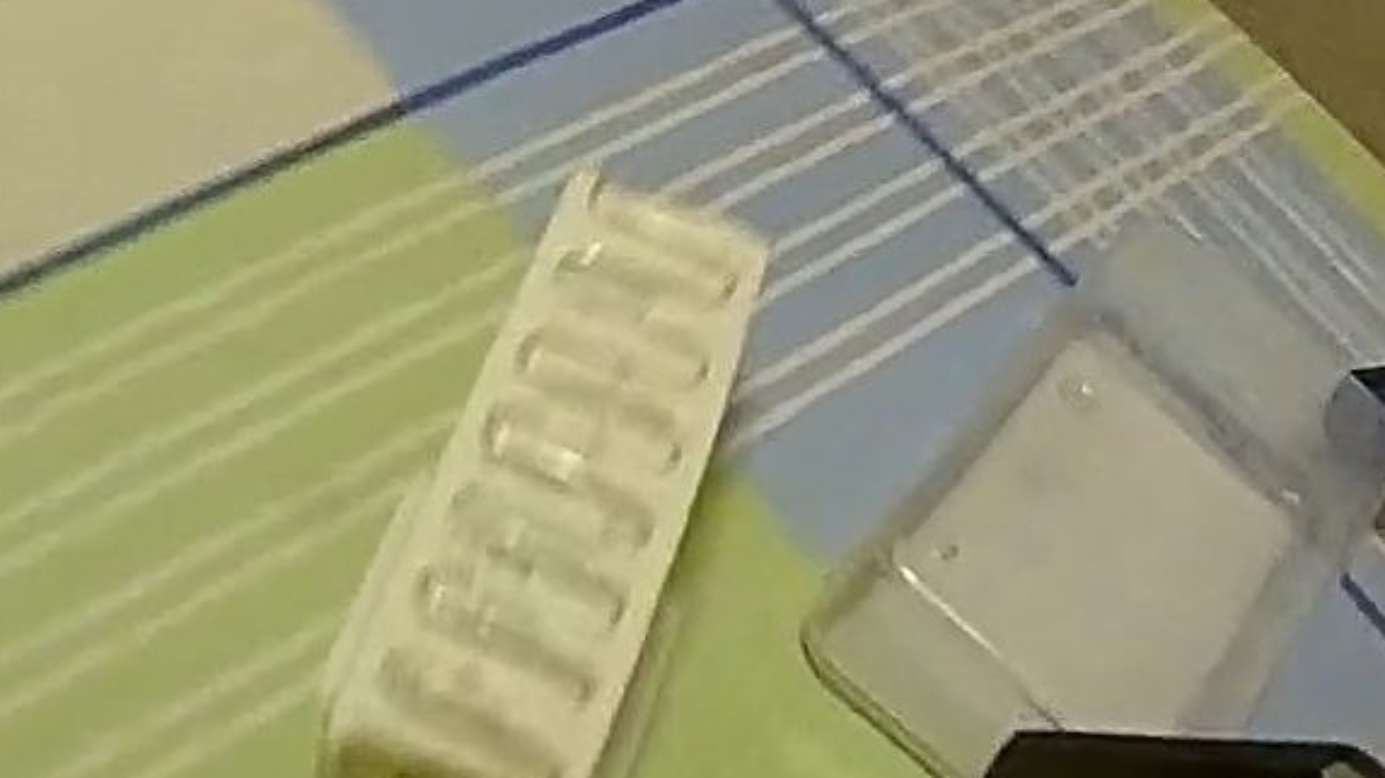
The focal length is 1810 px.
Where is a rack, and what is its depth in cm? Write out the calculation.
Pixel: (554, 511)
Edges: (406, 497), (670, 593)
Size in the image = sqrt((670 - 406)^2 + (593 - 497)^2) = 281 px
Real size: about 2.9 cm
Depth = focal length * real size / size in the image = 1810 * 2.9 / 281 = 18.7 cm
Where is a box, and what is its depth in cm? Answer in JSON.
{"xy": [1086, 523], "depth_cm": 25.5}
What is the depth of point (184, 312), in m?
0.247
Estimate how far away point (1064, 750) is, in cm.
19.6
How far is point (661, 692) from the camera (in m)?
0.228
